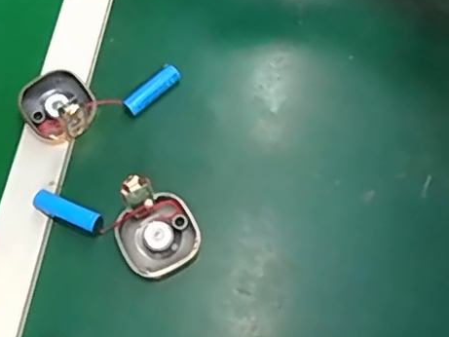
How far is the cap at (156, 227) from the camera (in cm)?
41.9
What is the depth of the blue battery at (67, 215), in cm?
43.8
